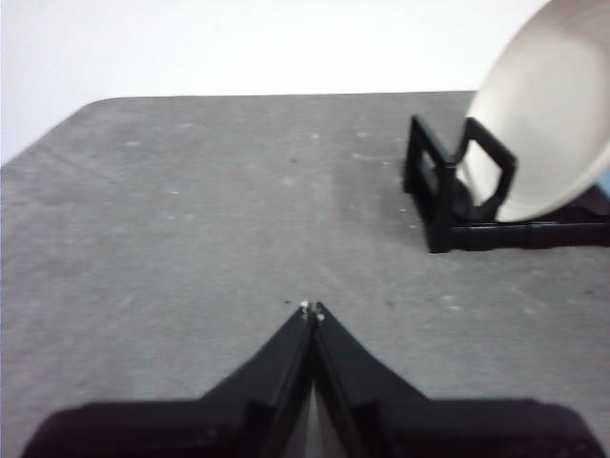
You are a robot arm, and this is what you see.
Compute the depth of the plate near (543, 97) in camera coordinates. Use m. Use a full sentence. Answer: The distance from the camera to the plate is 0.388 meters.
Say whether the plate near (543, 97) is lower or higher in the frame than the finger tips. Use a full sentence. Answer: The plate near (543, 97) is higher in the frame.
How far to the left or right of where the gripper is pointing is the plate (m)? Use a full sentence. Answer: The horizontal offset in the image from the tool tip to the plate is 0.205 meters to the right.
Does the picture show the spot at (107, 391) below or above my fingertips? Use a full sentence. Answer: In the picture, the spot at (107, 391) is below the fingertips.
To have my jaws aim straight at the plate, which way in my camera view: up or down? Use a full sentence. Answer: The gripper, to aim squarely at the plate, must move in the image up.
